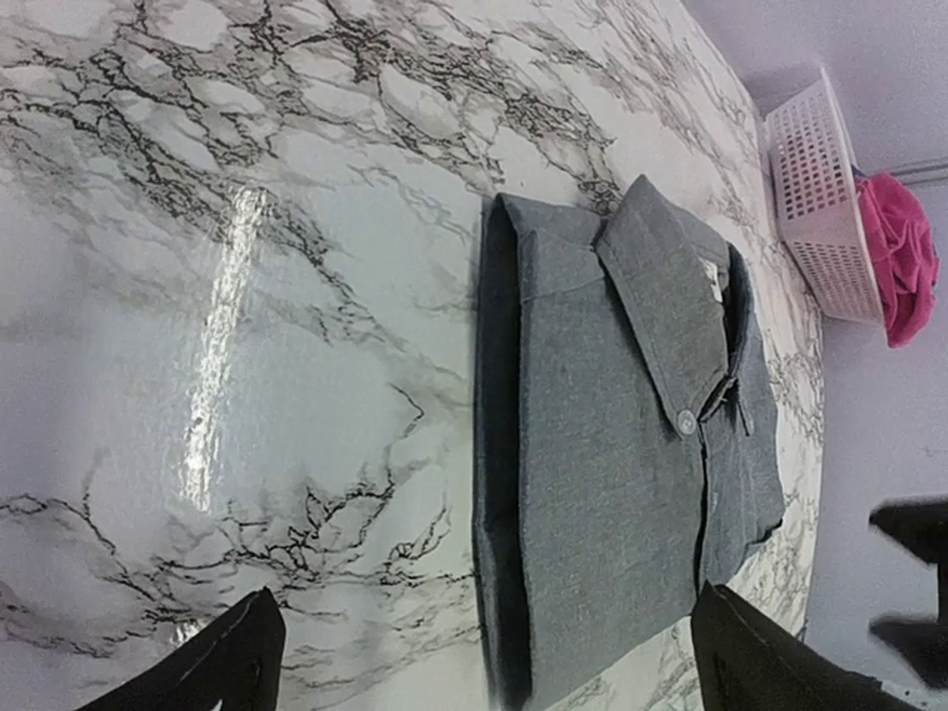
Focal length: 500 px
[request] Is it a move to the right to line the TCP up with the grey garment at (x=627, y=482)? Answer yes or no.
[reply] Yes
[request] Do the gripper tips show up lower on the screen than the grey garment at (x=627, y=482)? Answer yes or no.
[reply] Yes
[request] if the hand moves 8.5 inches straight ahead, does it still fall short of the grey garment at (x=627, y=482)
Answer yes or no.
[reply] No
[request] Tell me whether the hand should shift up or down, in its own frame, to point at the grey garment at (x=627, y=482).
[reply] Down
